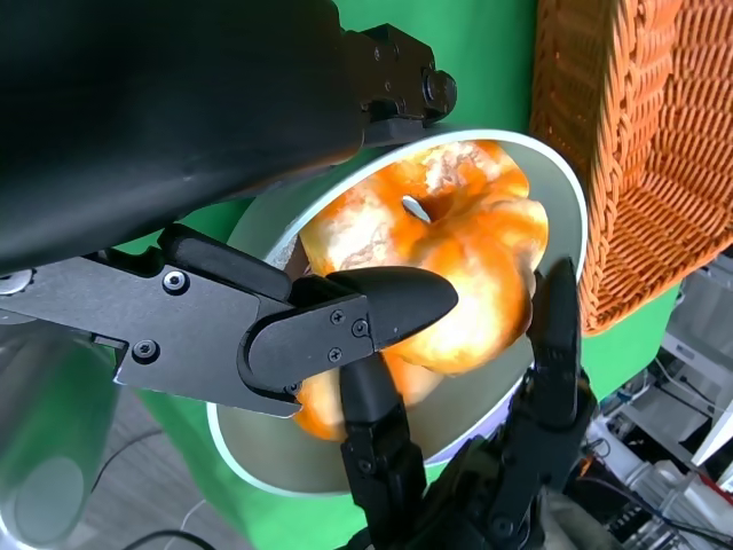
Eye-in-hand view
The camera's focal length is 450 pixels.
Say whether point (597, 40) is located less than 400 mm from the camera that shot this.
Yes
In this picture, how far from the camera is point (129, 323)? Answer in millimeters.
89
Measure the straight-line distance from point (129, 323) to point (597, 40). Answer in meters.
0.232
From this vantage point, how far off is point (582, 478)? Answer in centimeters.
249.0
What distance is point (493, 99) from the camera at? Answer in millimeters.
276
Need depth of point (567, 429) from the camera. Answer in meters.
0.202
